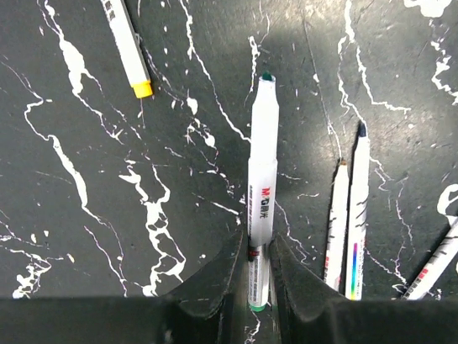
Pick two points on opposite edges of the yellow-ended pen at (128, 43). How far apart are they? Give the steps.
Physical size ~ 1.1 cm
Endpoints: (117, 47), (138, 40)
Size in pixels = sqrt((138 - 117)**2 + (47 - 40)**2) = 22 px
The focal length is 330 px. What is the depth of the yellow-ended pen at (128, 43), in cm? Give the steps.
Distance = focal length * physical size / size in pixels = 330 * 1.1 / 22 = 16.5 cm
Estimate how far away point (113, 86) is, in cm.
18.4
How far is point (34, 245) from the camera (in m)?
0.234
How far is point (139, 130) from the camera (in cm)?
19.3
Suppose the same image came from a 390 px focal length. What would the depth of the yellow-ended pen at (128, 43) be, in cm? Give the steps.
Distance = focal length * physical size / size in pixels = 390 * 1.1 / 22 = 19.5 cm
